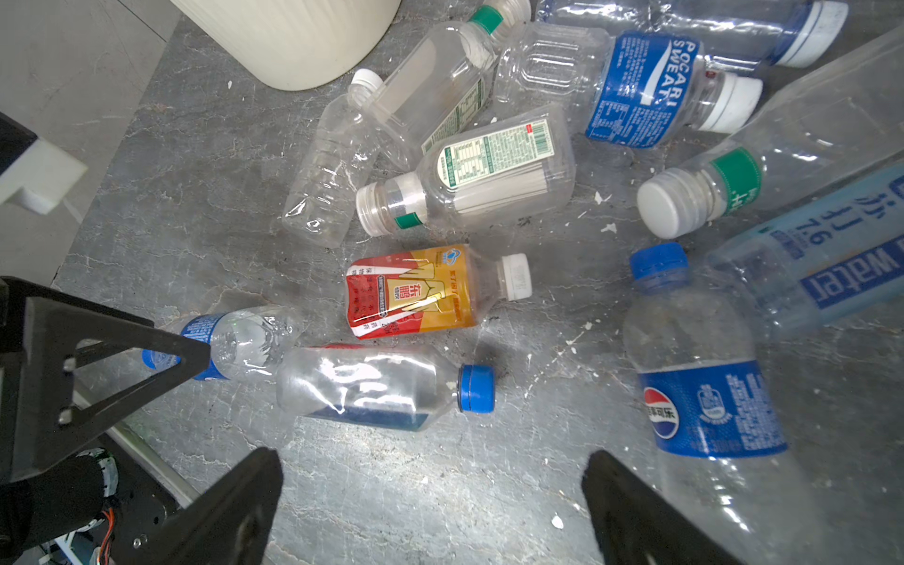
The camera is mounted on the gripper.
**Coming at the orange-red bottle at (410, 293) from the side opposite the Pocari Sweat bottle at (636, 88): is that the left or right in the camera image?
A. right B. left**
B

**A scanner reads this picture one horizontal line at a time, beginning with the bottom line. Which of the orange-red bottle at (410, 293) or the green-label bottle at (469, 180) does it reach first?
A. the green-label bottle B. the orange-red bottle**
B

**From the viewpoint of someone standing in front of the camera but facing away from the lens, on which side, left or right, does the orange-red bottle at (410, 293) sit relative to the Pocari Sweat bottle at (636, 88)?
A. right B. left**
B

